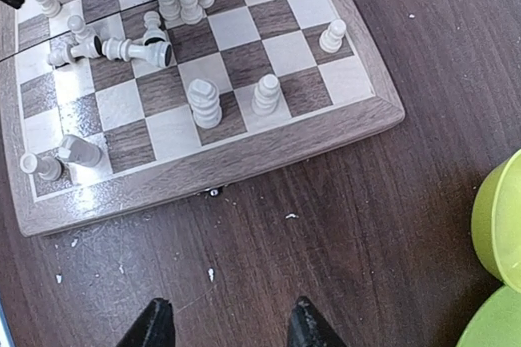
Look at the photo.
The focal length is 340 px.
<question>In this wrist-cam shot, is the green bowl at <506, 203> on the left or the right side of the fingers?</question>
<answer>right</answer>
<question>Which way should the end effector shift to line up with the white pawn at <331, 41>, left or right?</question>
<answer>right</answer>
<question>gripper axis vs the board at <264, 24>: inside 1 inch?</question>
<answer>No</answer>
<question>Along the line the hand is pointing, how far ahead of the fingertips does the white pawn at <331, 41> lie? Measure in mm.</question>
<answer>163</answer>
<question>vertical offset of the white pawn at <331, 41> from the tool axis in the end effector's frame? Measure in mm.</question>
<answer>up 56</answer>
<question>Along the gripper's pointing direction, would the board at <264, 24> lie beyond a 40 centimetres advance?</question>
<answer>No</answer>
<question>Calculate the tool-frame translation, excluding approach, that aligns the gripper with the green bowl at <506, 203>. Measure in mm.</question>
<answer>right 237, down 55</answer>
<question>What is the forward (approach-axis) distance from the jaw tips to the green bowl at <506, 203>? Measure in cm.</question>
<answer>11.0</answer>
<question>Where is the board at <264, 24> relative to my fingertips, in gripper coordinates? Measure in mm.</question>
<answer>right 26, up 63, forward 183</answer>
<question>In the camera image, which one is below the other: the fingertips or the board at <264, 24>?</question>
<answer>The fingertips</answer>
